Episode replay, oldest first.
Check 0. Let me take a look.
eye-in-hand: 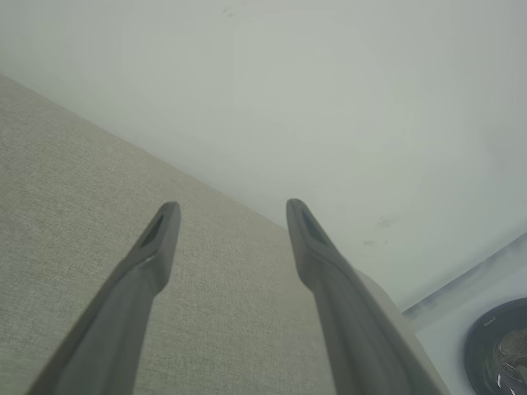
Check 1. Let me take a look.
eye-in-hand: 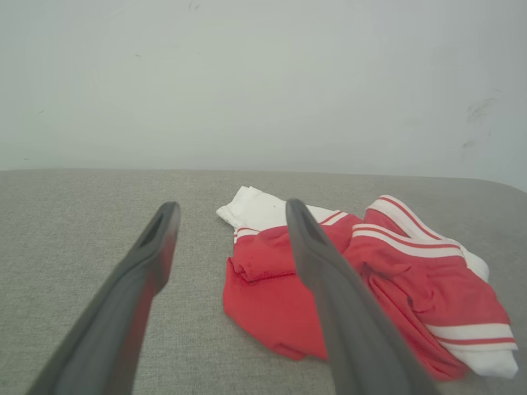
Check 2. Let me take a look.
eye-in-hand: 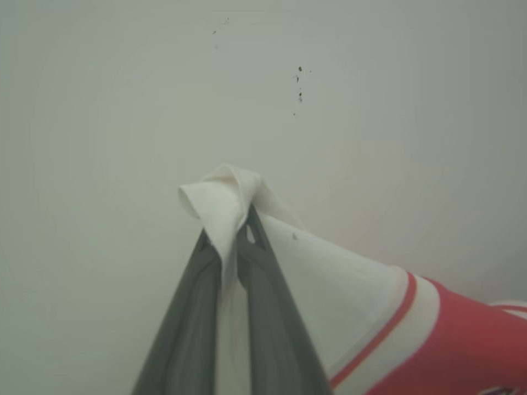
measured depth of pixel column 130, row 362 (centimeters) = 27.2
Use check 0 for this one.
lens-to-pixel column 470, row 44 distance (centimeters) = 63.1
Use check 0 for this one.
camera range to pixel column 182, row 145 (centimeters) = 60.9
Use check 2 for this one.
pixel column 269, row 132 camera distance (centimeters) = 29.7
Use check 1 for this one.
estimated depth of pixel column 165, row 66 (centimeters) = 51.6
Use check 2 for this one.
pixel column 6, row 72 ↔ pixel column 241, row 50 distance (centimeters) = 26.1
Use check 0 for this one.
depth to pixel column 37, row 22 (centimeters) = 42.9
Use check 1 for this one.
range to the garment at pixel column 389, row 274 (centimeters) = 22.5
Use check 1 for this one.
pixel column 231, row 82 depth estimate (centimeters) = 55.7
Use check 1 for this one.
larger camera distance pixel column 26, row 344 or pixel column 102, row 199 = pixel column 102, row 199
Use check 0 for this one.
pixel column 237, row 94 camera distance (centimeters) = 57.5
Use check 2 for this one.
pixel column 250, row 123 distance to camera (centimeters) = 29.4
